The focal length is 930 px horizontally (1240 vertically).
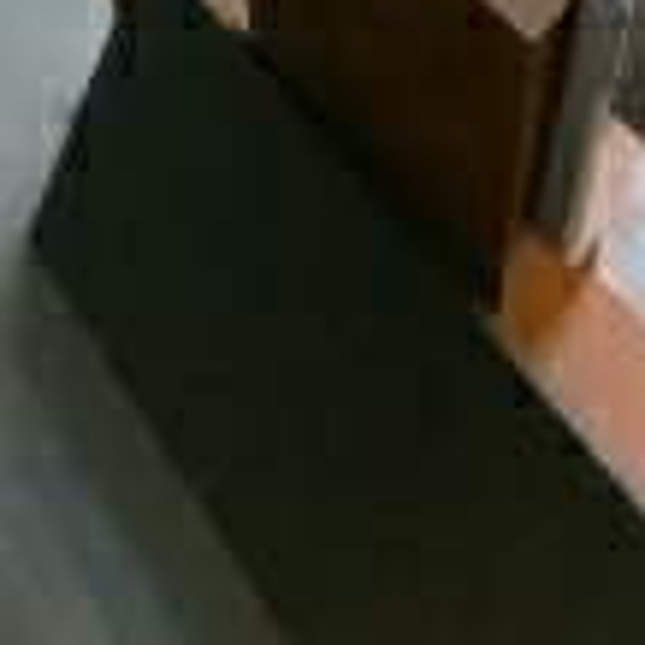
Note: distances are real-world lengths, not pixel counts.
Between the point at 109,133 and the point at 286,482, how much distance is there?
5.8 centimetres

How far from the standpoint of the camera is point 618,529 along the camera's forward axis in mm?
117

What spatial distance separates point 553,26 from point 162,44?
0.075 metres

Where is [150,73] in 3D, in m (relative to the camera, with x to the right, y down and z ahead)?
(-0.030, -0.032, 0.159)

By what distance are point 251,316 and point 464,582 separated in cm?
4.6

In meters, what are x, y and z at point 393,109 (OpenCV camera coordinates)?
(0.010, -0.023, 0.131)

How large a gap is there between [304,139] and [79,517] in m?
0.053

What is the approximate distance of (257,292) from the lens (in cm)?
14.7

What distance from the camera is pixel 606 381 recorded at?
16.8cm

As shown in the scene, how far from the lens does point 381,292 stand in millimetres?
135

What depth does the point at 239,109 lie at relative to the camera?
0.490 ft

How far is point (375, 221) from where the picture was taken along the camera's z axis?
0.445 feet

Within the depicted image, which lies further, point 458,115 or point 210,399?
point 210,399

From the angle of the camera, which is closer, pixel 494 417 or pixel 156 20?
pixel 494 417

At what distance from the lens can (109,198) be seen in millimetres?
165

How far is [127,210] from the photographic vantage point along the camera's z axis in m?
0.162

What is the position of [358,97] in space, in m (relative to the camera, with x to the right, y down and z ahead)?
(0.005, -0.025, 0.136)

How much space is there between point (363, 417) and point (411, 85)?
37 mm

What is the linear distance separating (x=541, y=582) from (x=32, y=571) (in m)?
0.066

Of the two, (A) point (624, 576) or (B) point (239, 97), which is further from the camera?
(B) point (239, 97)

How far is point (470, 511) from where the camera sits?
0.419ft
